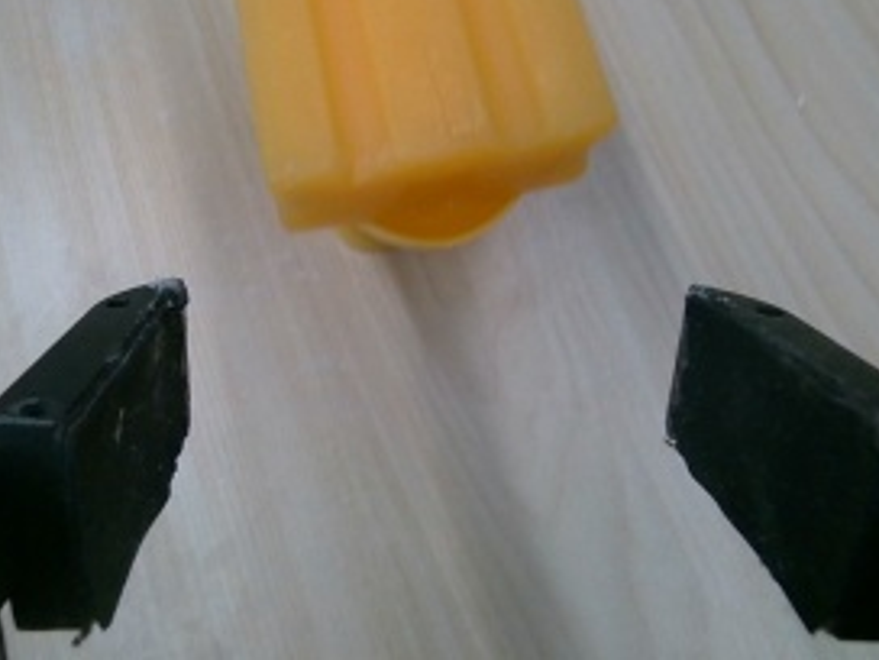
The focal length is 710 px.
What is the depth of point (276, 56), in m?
0.142
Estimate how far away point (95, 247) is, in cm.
22.6
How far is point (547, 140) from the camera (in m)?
0.140
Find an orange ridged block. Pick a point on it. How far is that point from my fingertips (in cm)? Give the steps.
Where the fingertips would meet: pixel (416, 312), depth ≈ 11.2 cm
Orange ridged block: pixel (434, 101), depth ≈ 13.9 cm
Ahead = object depth - fingertip depth = 13.9 - 11.2 = 2.7 cm
Right of the fingertips ≈ 0.6 cm
Down from the fingertips ≈ -4.0 cm
Distance = sqrt(ahead^2 + right^2 + down^2) = sqrt(2.7^2 + 0.6^2 + (-4.0)^2) = 4.9 cm
